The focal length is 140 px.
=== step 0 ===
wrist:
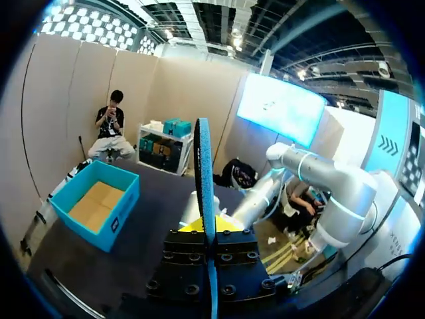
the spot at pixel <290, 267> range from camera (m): 1.14
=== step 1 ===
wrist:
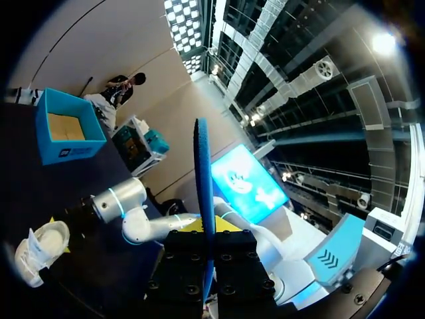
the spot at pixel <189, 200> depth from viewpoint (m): 2.17
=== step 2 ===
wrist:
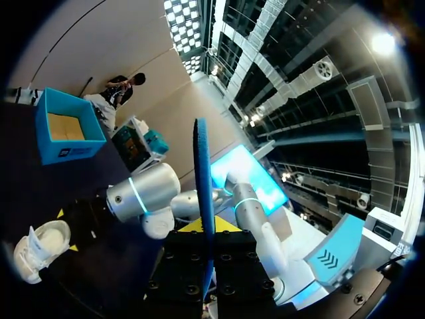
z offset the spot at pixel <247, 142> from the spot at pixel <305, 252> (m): 6.52
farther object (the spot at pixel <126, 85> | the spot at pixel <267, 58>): spot at pixel <267, 58>
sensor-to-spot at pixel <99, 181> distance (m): 0.55
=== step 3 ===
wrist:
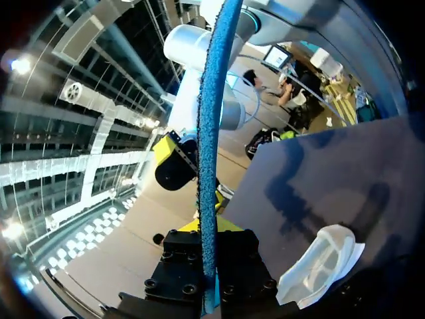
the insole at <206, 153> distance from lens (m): 0.05
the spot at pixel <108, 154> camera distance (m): 4.17
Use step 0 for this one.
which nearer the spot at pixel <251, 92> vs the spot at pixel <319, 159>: spot at pixel <319, 159>
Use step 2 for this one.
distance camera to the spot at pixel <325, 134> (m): 3.60
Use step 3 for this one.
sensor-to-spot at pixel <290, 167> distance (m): 0.50
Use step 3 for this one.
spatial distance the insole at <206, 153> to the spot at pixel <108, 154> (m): 5.60
